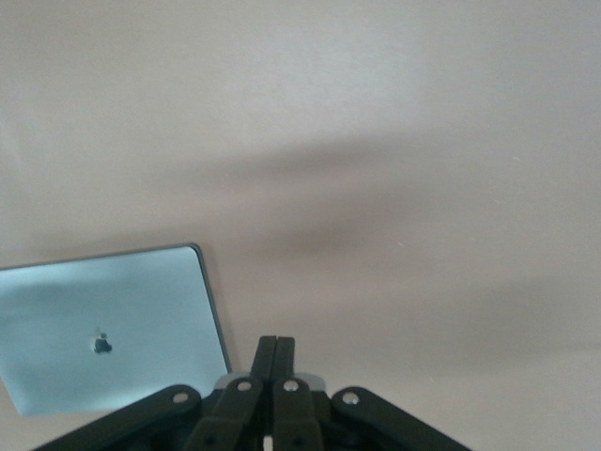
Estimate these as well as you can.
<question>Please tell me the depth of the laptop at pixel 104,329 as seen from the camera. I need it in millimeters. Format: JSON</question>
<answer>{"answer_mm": 451}</answer>
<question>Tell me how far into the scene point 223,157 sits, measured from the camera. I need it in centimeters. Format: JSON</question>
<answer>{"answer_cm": 39.1}</answer>
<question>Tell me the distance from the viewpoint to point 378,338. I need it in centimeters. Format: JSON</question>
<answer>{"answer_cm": 44.6}</answer>
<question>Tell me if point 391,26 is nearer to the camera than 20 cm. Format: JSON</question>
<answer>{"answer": false}</answer>
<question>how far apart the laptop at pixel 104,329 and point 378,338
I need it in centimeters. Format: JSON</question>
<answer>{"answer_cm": 34.1}</answer>
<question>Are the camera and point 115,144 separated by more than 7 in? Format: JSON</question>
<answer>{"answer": true}</answer>
